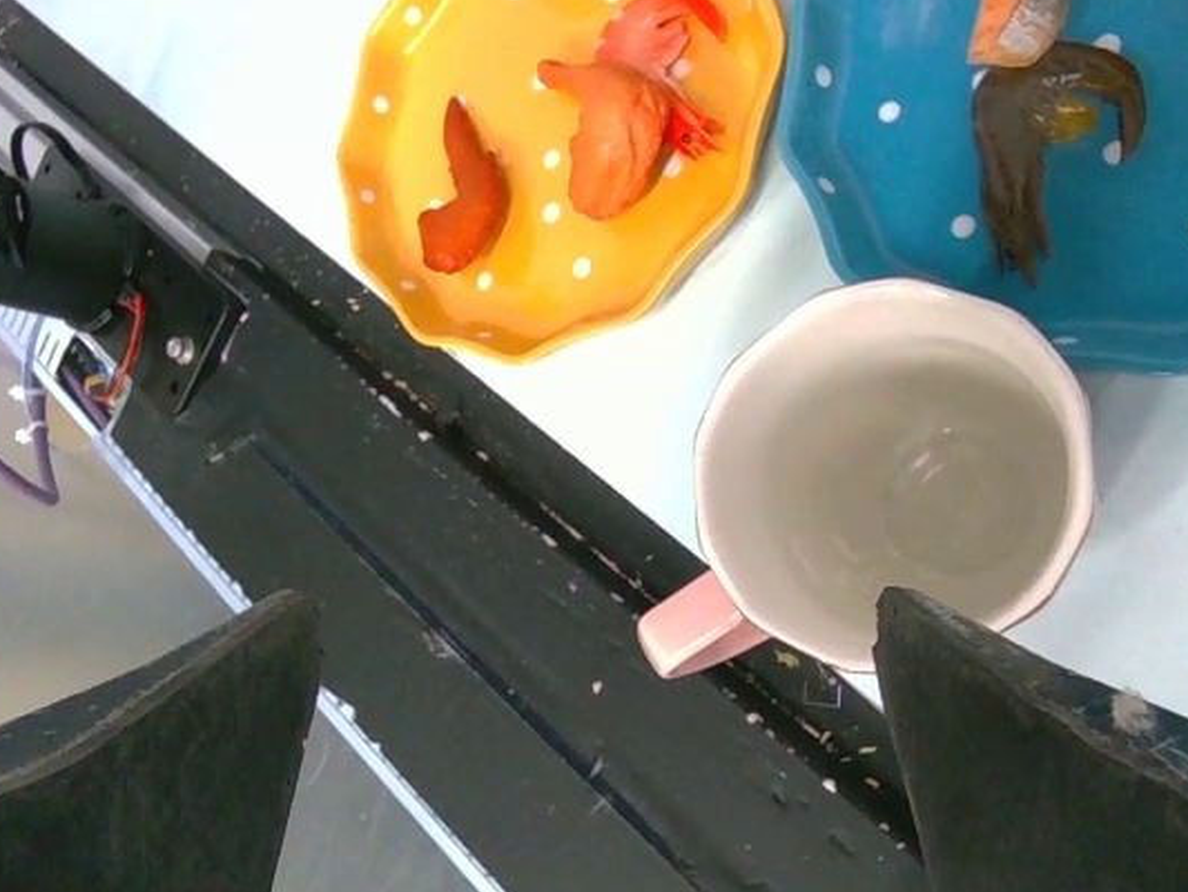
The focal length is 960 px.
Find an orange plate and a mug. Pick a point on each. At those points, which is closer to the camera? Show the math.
Orange plate: pixel (475, 21), depth ≈ 39.8 cm
Mug: pixel (894, 420), depth ≈ 26.9 cm
Comparison: 26.9 < 39.8
Closer: mug
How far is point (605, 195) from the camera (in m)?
0.34
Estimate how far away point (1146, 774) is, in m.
0.08
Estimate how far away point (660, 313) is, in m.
0.35
